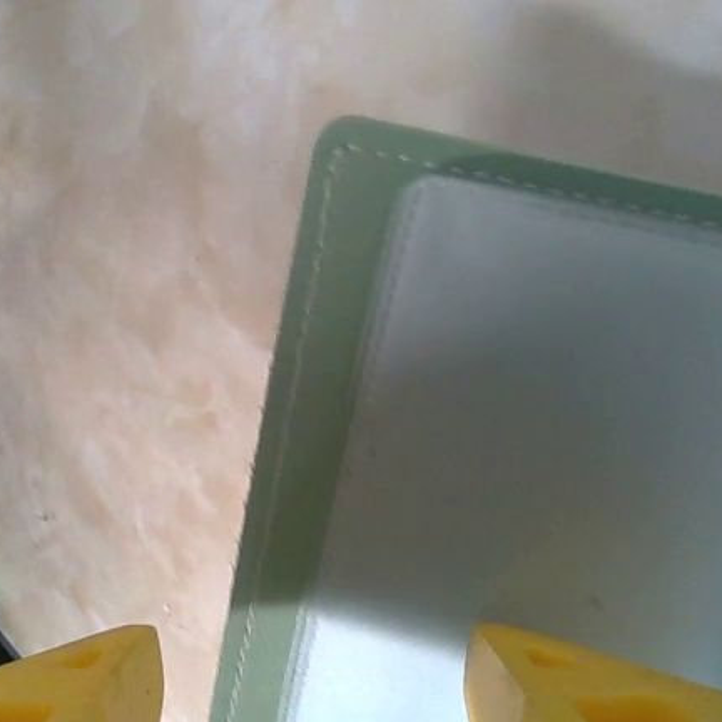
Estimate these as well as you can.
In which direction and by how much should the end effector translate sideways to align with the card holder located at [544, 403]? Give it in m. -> 0.030 to the right
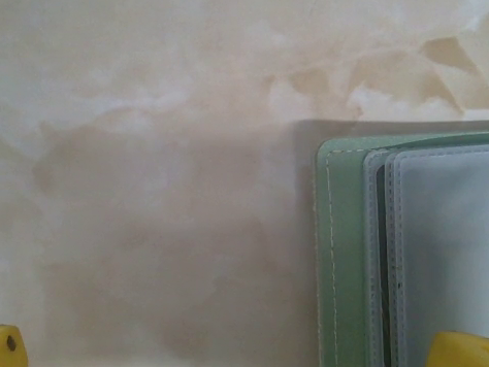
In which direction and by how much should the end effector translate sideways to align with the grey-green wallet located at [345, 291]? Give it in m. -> 0.030 to the right
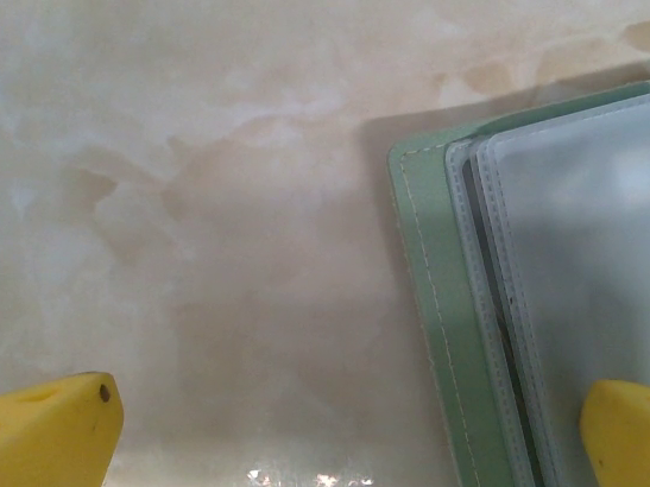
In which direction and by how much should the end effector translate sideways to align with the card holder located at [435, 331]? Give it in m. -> 0.019 to the right
